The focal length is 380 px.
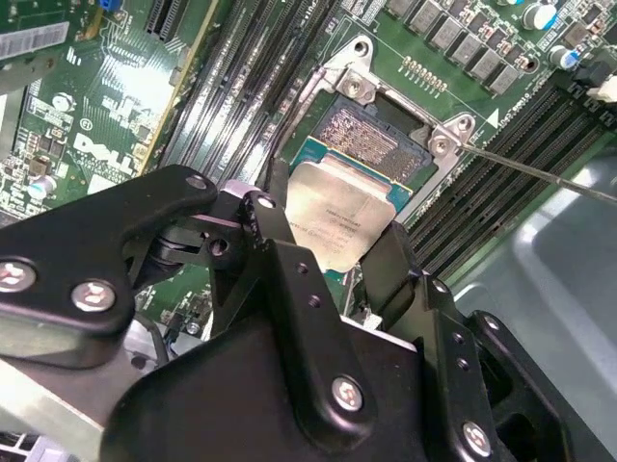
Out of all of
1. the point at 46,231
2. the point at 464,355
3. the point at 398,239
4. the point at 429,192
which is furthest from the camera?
the point at 429,192

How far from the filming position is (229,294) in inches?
4.09

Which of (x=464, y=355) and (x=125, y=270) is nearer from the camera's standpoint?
(x=125, y=270)

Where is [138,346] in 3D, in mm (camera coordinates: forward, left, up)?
(266, 118, -82)

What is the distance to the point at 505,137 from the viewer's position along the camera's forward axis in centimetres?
16.9

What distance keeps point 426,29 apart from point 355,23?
0.027 m

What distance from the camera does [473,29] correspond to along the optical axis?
14.5cm

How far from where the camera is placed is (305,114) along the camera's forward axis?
0.163 metres

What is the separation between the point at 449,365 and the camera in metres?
0.082

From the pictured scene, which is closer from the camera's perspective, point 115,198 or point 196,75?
point 115,198

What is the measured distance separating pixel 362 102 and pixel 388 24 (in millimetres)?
30

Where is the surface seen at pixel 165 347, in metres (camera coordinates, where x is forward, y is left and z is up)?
(0.212, 0.079, -0.066)

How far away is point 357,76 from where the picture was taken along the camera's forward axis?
0.494 feet

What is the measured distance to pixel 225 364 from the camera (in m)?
0.064

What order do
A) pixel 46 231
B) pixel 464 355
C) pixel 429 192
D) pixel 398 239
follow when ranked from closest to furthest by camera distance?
pixel 46 231, pixel 464 355, pixel 398 239, pixel 429 192

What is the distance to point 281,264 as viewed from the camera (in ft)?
0.275

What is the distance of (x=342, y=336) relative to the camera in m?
0.073

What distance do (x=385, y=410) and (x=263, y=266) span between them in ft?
0.129

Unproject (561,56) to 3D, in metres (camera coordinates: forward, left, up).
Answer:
(0.145, -0.098, 0.067)

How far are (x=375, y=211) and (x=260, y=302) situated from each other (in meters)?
0.069

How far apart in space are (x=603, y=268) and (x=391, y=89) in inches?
4.50

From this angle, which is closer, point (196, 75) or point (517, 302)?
point (196, 75)

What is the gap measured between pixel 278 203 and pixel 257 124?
0.206 ft
